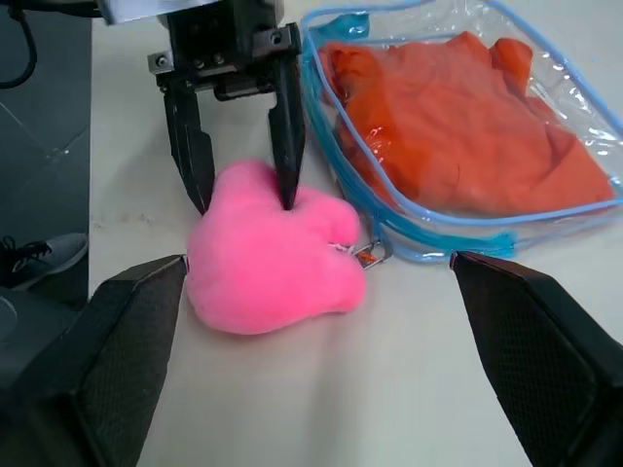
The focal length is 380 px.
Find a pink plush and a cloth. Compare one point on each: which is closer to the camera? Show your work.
Pink plush: at (267, 271), depth ≈ 16.6 cm
Cloth: at (442, 112), depth ≈ 25.4 cm
Comparison: 16.6 < 25.4
Closer to the camera: pink plush
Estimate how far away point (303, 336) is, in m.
0.189
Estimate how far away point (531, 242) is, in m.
0.219
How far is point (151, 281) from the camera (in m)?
0.078
